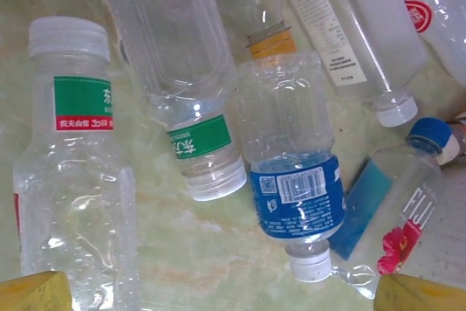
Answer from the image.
Select true or false: in the wrist camera view, the gripper is to the right of the blue label near (292, 176).
1: false
2: true
Answer:
1
If the pink flower near (394, 251) and the blue label near (292, 176) were accidentally swapped, on which side of the blue label near (292, 176) would the pink flower near (394, 251) then be, right or left?
1: right
2: left
Answer:
2
